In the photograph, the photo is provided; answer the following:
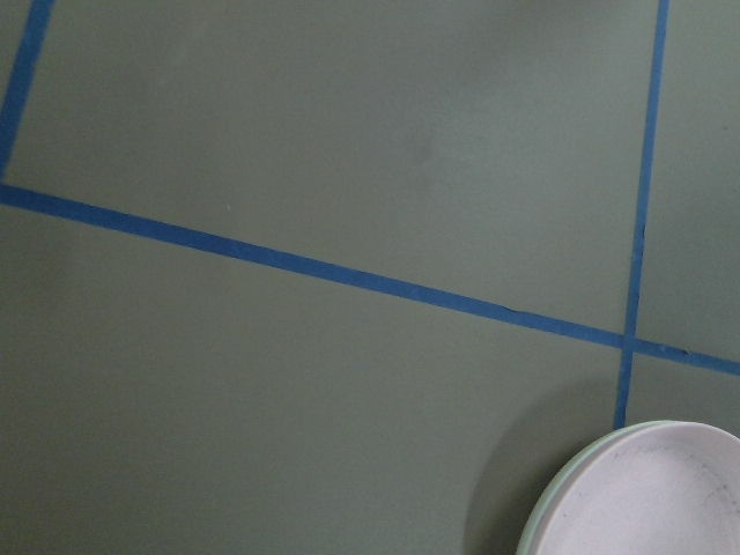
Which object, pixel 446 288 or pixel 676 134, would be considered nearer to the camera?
pixel 446 288

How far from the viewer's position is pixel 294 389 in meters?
0.304

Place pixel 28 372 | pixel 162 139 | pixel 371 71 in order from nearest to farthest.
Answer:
pixel 28 372
pixel 162 139
pixel 371 71

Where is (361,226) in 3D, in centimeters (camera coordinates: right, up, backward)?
(-0.6, 3.3, -32.2)

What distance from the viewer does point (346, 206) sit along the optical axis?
1.051ft

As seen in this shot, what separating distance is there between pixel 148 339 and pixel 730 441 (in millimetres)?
368

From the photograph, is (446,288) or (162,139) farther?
(446,288)

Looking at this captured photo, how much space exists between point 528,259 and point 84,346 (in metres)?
0.267

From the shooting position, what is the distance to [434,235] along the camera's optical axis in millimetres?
336

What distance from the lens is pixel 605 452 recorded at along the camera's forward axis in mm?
321

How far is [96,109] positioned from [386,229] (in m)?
0.171

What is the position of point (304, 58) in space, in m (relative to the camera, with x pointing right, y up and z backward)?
(-0.039, 0.132, -0.318)

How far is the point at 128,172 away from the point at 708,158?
0.408 m

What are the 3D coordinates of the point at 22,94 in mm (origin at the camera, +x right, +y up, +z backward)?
(-177, 95, -273)

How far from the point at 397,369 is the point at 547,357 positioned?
105mm

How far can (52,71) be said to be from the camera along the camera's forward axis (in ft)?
0.911

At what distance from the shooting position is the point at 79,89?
28.1 centimetres

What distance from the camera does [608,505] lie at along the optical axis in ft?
1.136

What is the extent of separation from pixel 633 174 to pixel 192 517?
0.363 m

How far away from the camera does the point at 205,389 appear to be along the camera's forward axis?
0.952 feet

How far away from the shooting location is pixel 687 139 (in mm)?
405

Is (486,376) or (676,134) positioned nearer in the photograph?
(486,376)

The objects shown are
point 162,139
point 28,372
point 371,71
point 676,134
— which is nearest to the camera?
point 28,372
